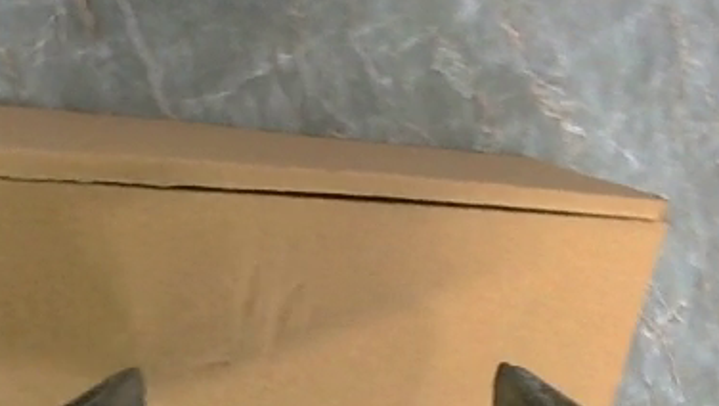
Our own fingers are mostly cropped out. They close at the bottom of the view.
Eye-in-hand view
Question: Where along the depth axis is the cardboard @ (318, 299), counting from the camera? Use a full sentence.
Answer: Measured from the camera, the cardboard @ (318, 299) is 157 mm away.

